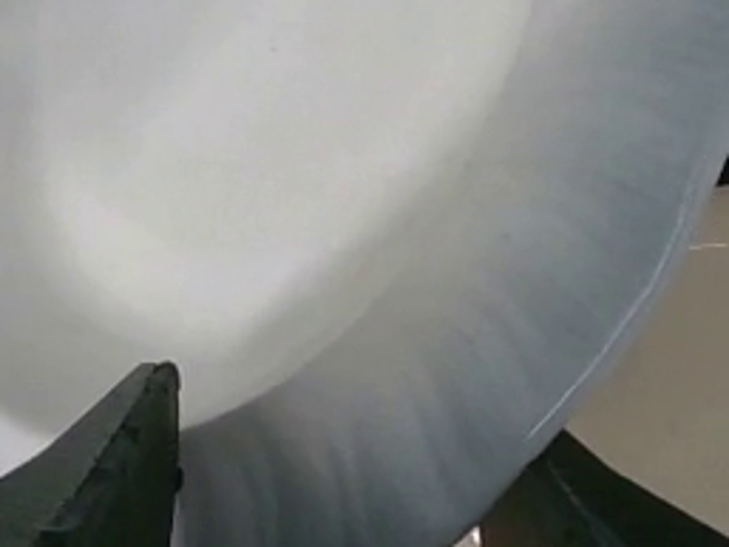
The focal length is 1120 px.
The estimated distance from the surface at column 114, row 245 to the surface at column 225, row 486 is 7.9 cm.
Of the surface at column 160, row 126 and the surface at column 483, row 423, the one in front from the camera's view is the surface at column 483, row 423.
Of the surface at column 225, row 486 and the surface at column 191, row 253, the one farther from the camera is the surface at column 191, row 253.
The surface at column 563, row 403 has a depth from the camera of 11.7 cm.
